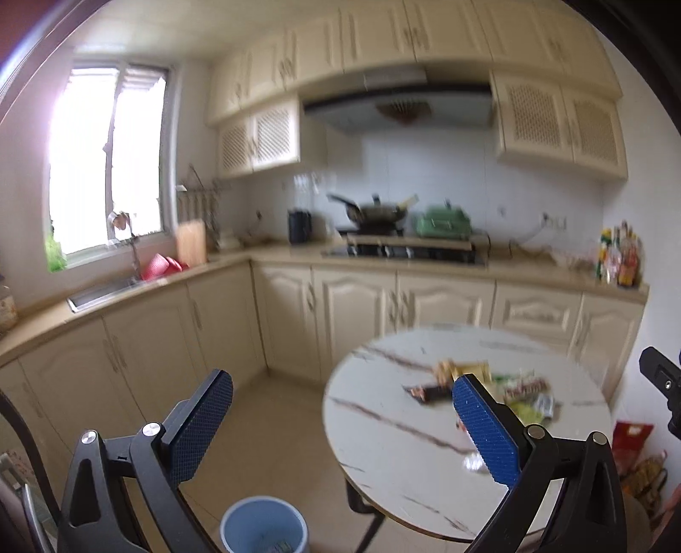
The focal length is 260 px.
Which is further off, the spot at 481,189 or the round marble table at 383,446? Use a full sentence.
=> From the camera's viewpoint, the farther of the spot at 481,189 and the round marble table at 383,446 is the spot at 481,189.
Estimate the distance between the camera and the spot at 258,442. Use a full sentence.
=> Along the camera's viewing axis, the spot at 258,442 is 41.0 inches out.
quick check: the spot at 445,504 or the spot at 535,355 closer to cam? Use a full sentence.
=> Depth-wise, of the spot at 445,504 and the spot at 535,355, the nearer is the spot at 445,504.
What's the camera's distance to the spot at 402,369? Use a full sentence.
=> The z-distance from the camera to the spot at 402,369 is 17.7 inches.
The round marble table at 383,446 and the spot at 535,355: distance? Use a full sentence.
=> In the real scene, the round marble table at 383,446 and the spot at 535,355 are separated by 15.4 inches, point to point.
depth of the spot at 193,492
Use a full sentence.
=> Measured from the camera, the spot at 193,492 is 28.1 inches away.
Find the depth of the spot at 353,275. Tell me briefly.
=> The spot at 353,275 sits 45.1 inches from the camera.
